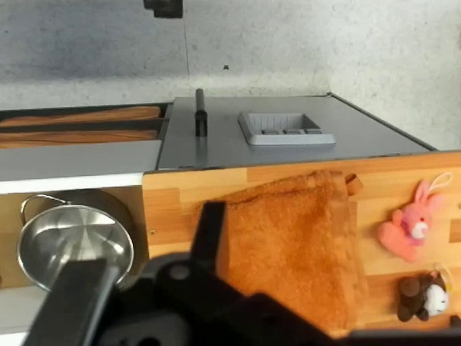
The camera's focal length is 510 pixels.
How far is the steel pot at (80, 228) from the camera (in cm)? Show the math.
Physical size ≈ 11.8 cm
Edge pixels: (18, 243), (131, 235)
Apparent size = sqrt((131 - 18)^2 + (243 - 235)^2) = 113 px
Depth = focal length * physical size / apparent size = 510 * 11.8 / 113 = 53.3 cm
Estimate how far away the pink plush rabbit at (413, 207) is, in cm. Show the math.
Physical size ≈ 8.6 cm
Edge pixels: (393, 253), (425, 181)
Apparent size = sqrt((425 - 393)^2 + (253 - 181)^2) = 79 px
Depth = focal length * physical size / apparent size = 510 * 8.6 / 79 = 55.5 cm
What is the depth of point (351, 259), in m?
0.538
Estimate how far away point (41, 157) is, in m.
0.580
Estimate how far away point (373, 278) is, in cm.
56.6
